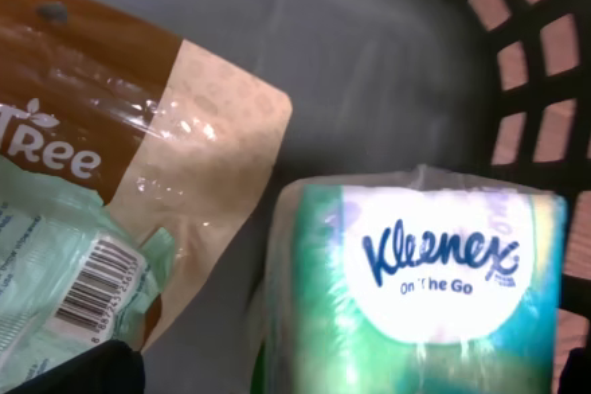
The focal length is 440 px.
**Question:** If the camera photo were rotated 360 degrees, which side of the Kleenex pack at pixel <414, 266> would the packet at pixel <40, 285> appear on: left or right?
A. right
B. left
**Answer:** B. left

**Question:** Compared with the packet at pixel <40, 285>, which side edge of the frame is the Kleenex pack at pixel <414, 266> farther from, right or left?
A. left
B. right
**Answer:** A. left

